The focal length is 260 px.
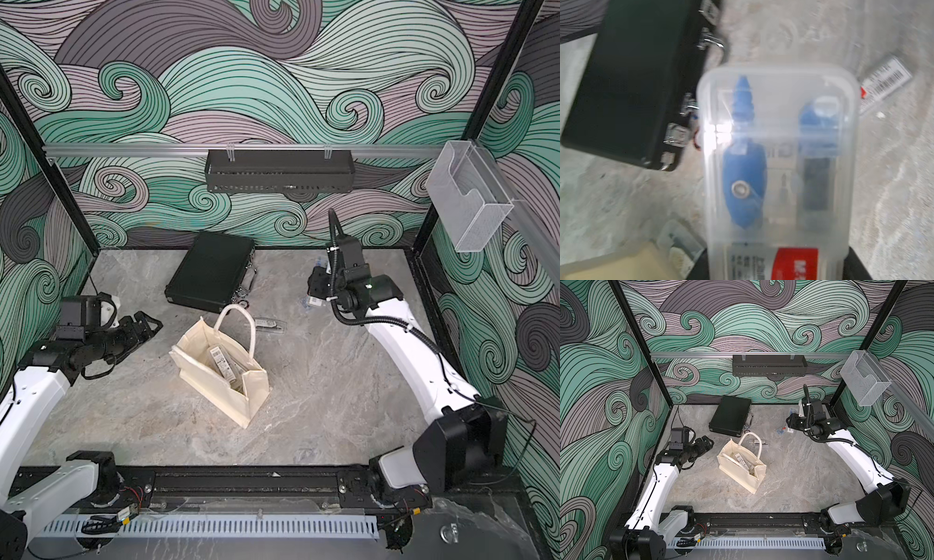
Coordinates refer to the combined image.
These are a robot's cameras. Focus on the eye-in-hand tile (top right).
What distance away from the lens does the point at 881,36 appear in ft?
1.131

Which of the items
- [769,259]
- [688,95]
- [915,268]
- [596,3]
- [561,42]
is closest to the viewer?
[769,259]

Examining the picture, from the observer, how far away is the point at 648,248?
411mm

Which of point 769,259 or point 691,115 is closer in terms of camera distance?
point 769,259

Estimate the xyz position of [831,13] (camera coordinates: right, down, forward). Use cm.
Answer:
(13.0, -18.1, 38.0)

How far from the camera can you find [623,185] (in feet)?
1.542

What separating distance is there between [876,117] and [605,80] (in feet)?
1.376

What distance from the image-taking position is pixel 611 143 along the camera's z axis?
1.346ft

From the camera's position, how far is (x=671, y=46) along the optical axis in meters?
0.403

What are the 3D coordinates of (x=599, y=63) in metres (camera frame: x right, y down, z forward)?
(-0.245, -0.122, 0.462)

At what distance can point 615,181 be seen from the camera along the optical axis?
1.570 ft

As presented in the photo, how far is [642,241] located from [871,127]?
368mm

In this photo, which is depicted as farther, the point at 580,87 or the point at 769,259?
the point at 580,87

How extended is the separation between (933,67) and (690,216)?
1.249ft

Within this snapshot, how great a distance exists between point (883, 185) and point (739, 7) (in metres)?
0.349

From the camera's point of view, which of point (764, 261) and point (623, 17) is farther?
point (623, 17)

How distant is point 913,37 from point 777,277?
0.368 m

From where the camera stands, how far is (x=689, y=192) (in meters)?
0.415

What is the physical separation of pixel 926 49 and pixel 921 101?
6.7 centimetres

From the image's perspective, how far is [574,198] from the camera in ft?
1.671

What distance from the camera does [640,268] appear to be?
0.370 metres

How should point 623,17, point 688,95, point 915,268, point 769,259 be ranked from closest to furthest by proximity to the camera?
point 769,259 < point 915,268 < point 688,95 < point 623,17

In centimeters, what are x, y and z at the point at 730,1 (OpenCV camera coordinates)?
(-2.8, -23.3, 45.9)
